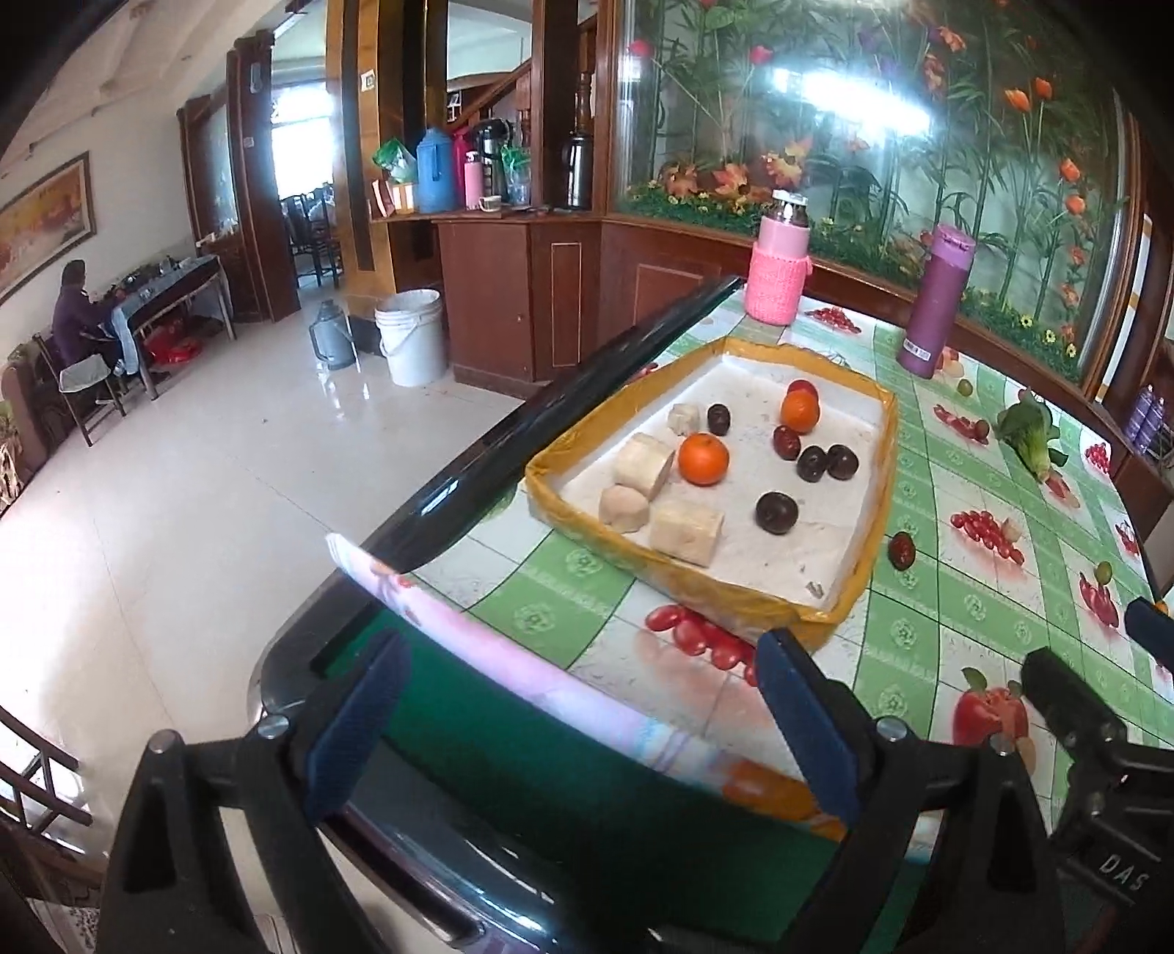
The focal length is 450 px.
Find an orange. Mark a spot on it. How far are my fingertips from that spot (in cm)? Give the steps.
Where the fingertips would meet: pixel (579, 622), depth: about 13.1 cm
Orange: pixel (703, 459), depth: about 28.5 cm
Forward = object depth - fingertip depth = 28.5 - 13.1 = 15.4 cm
Right of the fingertips: about 8.0 cm
Down from the fingertips: about -6.5 cm
Total distance = sqrt(forward^2 + right^2 + down^2) = sqrt(15.4^2 + 8.0^2 + (-6.5)^2) = 18.5 cm
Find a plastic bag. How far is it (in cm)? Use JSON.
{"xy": [393, 157], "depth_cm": 127.0}
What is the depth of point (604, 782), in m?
0.161
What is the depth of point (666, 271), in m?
1.307
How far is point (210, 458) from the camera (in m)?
1.515
